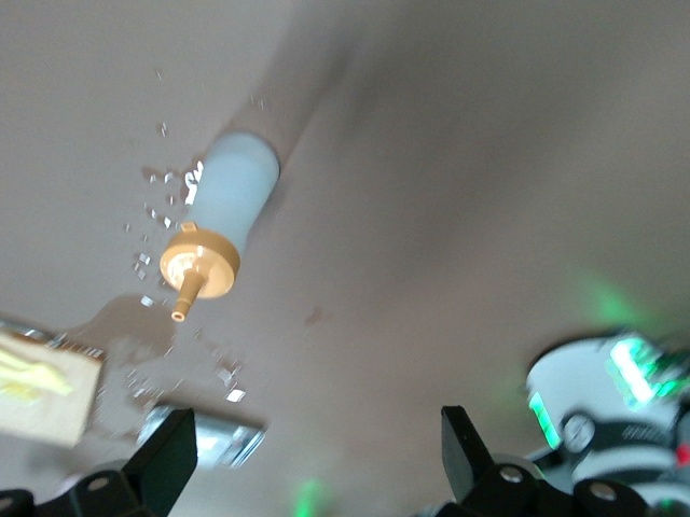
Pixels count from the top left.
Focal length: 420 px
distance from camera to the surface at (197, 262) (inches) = 11.2
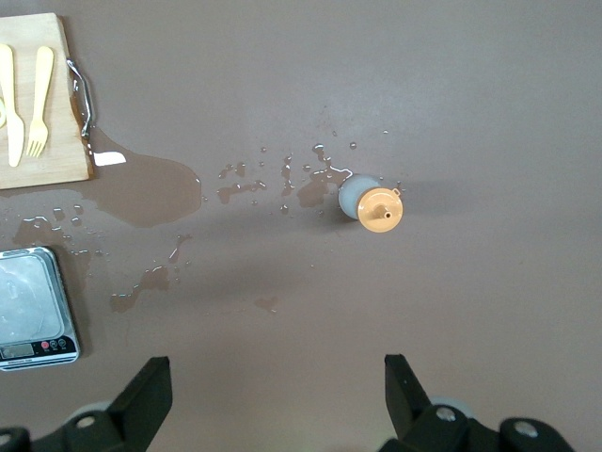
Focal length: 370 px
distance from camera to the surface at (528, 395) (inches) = 25.5
